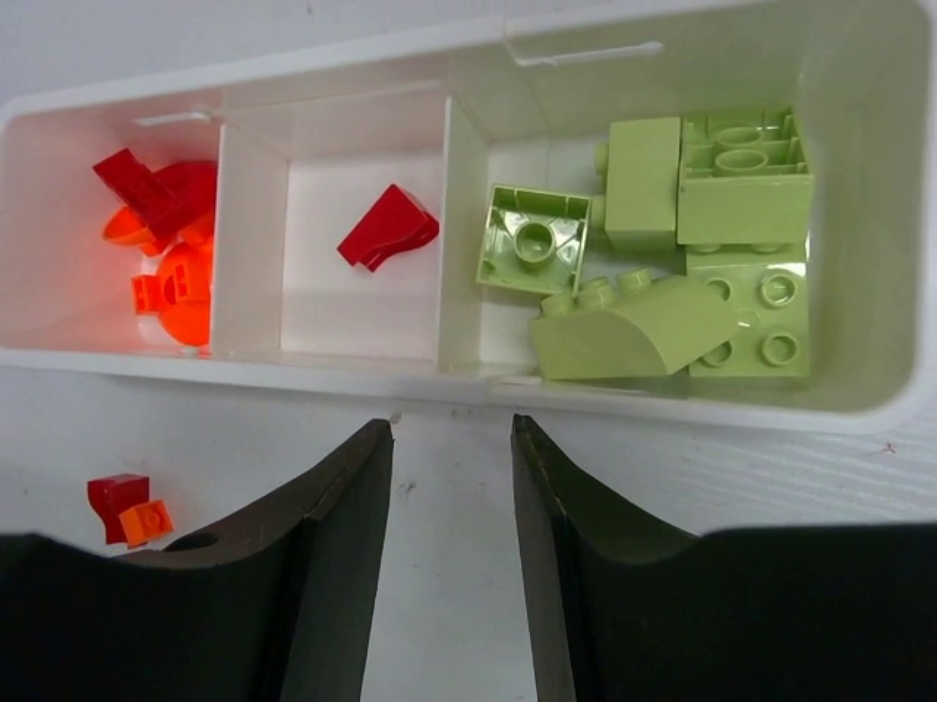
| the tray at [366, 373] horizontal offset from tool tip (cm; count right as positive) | -2.3 |
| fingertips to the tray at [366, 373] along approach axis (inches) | 0.7 |
